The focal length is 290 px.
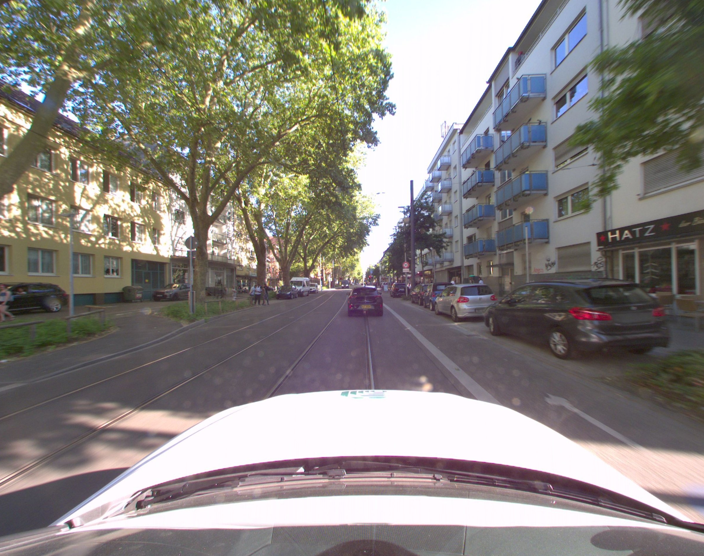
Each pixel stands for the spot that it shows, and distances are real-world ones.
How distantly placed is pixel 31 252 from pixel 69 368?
807 inches

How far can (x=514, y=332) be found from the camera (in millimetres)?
7275

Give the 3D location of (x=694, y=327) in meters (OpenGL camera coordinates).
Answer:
(9.13, -1.30, -7.29)

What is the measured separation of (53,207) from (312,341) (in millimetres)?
24345

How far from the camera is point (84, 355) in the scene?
696 centimetres

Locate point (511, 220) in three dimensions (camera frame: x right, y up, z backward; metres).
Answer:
(11.56, 4.08, -20.31)

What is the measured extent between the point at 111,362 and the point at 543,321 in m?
9.41

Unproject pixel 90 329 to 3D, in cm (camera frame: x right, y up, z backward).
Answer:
(-839, -164, -943)

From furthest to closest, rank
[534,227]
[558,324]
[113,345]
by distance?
[534,227] → [113,345] → [558,324]

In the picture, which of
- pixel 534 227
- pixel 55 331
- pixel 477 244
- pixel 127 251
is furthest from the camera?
pixel 127 251

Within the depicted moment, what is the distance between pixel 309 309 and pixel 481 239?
1465 cm

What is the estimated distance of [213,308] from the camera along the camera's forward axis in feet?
53.5

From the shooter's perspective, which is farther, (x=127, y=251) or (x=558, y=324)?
(x=127, y=251)

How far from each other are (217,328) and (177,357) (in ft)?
16.1

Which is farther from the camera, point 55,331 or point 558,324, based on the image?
point 55,331

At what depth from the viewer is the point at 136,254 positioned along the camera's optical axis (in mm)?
27308

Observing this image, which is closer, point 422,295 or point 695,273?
point 695,273

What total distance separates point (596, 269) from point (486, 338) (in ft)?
29.4

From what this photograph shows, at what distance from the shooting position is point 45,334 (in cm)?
815

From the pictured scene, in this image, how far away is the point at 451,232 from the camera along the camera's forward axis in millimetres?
32563

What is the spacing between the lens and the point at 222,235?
1745 inches

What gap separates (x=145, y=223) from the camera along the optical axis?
28.6 meters

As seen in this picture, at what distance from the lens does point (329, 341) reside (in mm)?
7593
